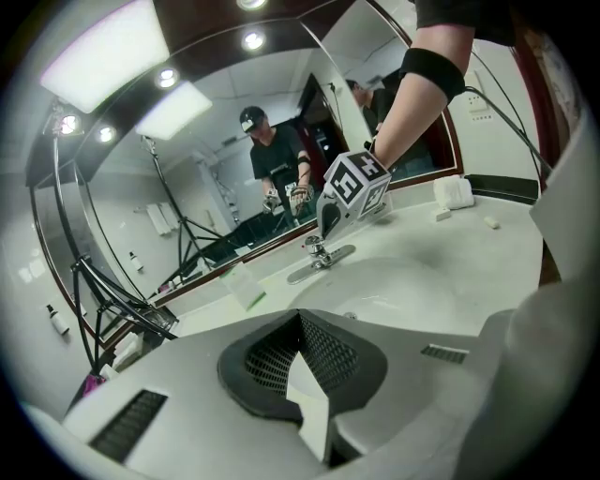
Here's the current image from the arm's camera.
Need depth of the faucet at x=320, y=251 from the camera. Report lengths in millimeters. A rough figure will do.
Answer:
447 mm
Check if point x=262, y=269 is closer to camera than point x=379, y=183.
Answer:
no
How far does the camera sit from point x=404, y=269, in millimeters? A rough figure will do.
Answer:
340 mm
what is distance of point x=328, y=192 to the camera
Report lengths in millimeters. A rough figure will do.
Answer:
267 mm
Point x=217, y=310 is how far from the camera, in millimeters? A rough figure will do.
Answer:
488 mm
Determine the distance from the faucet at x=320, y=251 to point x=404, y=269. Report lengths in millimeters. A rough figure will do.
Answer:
259 mm
